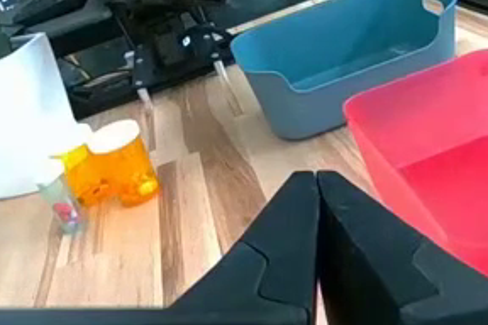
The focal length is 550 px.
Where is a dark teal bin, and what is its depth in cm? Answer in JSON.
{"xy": [361, 39], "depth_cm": 61.3}
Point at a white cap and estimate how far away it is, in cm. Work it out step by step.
Pixel: (116, 134)
Edge pixels: (90, 148), (137, 124)
Size in the image = √((137 - 90)² + (148 - 124)²) = 53 px
Physical size ≈ 4.6 cm
Distance from the camera = focal length × physical size / size in the image = 550 × 4.6 / 53 = 47.7 cm
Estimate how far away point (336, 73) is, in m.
0.616
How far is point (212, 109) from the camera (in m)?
0.637
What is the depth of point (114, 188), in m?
0.491
